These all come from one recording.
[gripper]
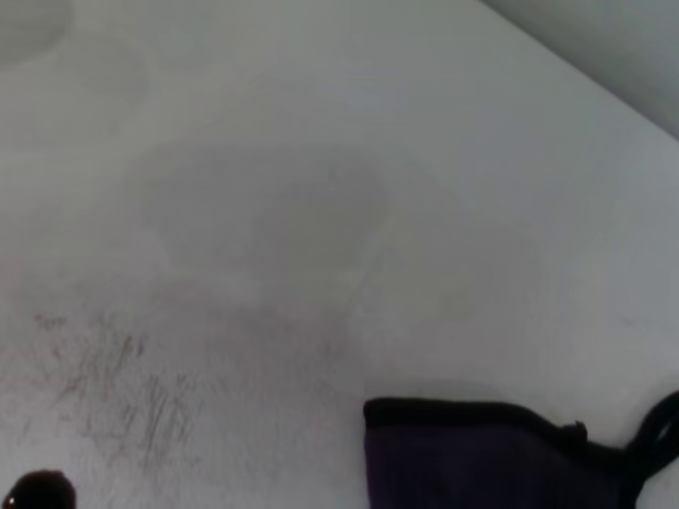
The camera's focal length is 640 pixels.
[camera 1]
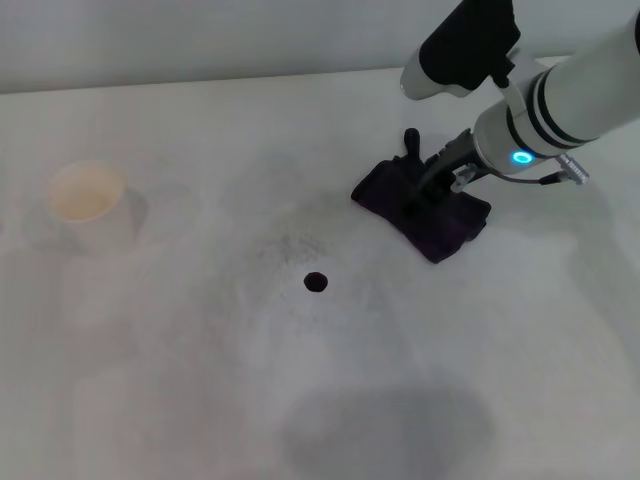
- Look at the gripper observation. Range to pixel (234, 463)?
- 22.4 cm.
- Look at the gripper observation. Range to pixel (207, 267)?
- 26.3 cm.
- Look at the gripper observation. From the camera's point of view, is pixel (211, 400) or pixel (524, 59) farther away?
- Pixel (524, 59).
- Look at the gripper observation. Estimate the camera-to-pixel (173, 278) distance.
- 25.8 cm.
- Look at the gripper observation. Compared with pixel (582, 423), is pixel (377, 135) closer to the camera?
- No.
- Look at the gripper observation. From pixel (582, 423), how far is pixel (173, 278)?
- 16.9 cm.
